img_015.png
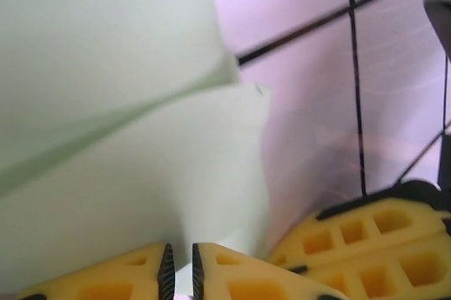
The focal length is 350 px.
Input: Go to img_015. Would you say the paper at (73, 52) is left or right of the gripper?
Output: Left
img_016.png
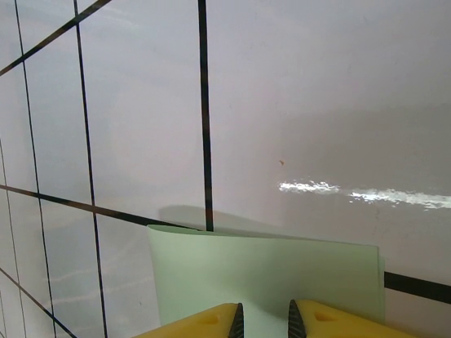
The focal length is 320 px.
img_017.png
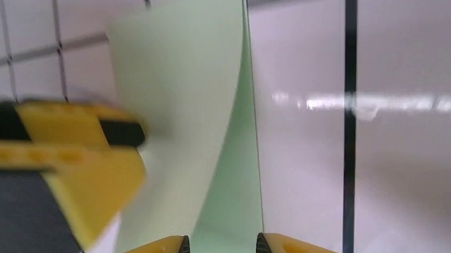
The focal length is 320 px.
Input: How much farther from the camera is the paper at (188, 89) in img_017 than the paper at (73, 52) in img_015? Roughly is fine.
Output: 8 centimetres
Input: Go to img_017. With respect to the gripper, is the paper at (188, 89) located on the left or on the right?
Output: Left
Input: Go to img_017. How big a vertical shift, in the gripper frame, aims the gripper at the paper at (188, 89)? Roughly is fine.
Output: Up: 2 centimetres
